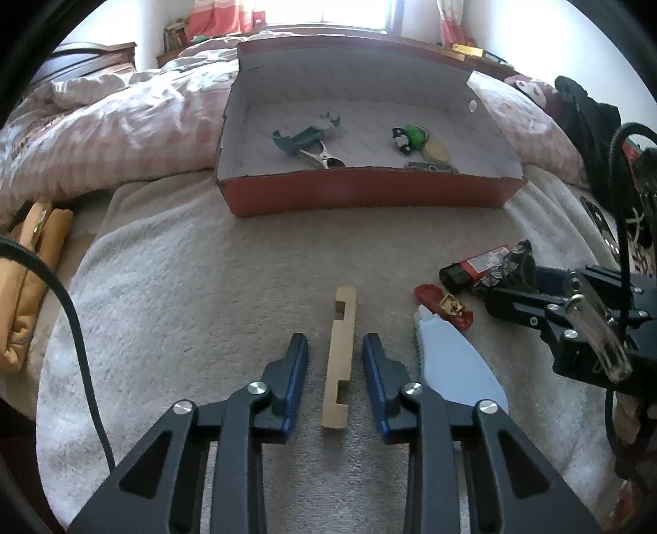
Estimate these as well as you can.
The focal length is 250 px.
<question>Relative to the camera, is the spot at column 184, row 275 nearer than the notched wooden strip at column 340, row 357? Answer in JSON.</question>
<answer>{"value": false}</answer>
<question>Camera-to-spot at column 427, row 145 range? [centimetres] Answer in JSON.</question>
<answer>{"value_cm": 22.4}</answer>
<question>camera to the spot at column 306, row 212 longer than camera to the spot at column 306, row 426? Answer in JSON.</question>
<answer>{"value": true}</answer>
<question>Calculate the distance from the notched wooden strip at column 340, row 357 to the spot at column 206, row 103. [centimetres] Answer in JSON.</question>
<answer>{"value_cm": 30.8}</answer>
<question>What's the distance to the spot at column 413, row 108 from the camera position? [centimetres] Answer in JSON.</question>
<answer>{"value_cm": 26.2}</answer>
